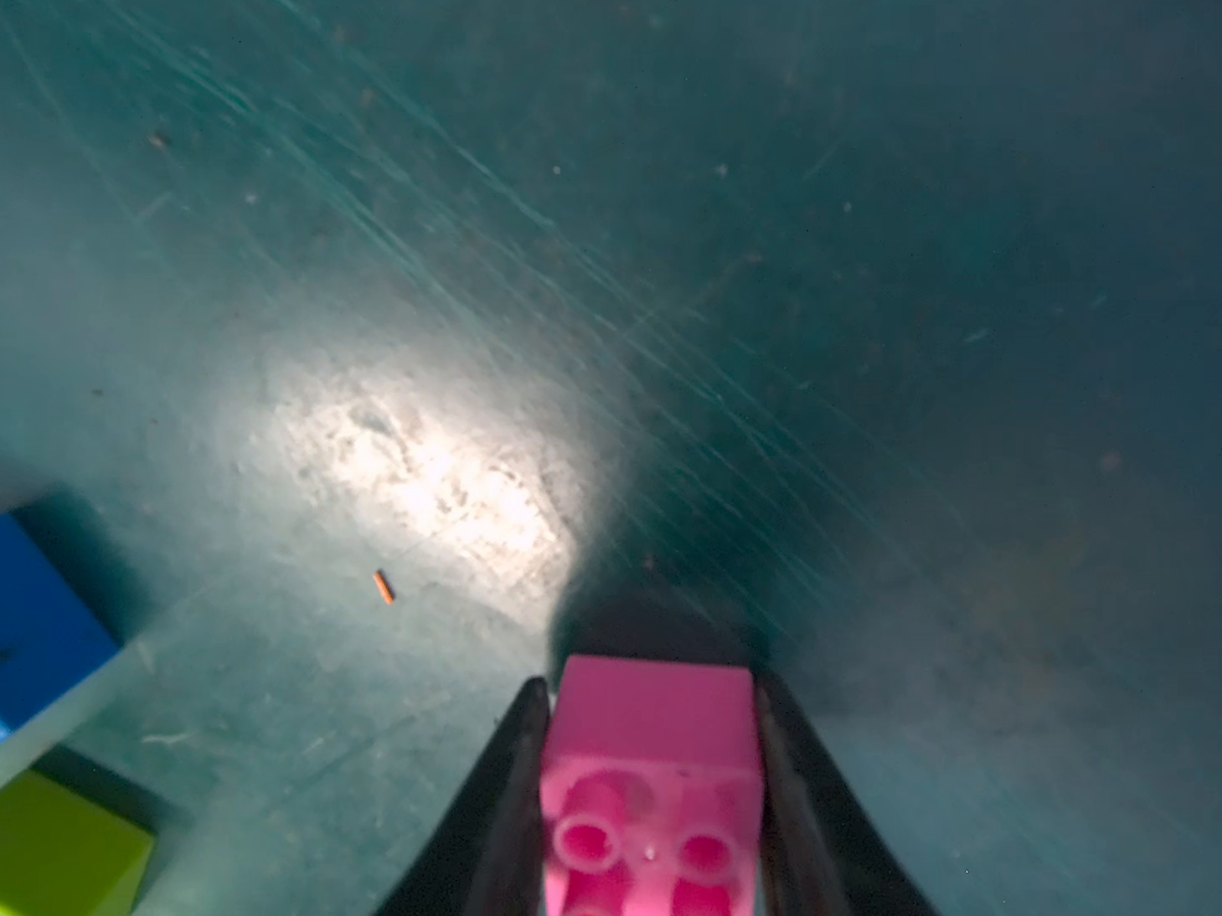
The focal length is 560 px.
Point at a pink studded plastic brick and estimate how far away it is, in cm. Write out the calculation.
Location: (649, 770)
Edge pixels: (540, 792), (762, 792)
Apparent size = 762 - 540 = 222 px
Real size ~ 2.9 cm
Distance = focal length * real size / apparent size = 560 * 2.9 / 222 = 7.3 cm
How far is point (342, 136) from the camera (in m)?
0.080
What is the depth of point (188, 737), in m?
0.114
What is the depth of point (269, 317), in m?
0.088
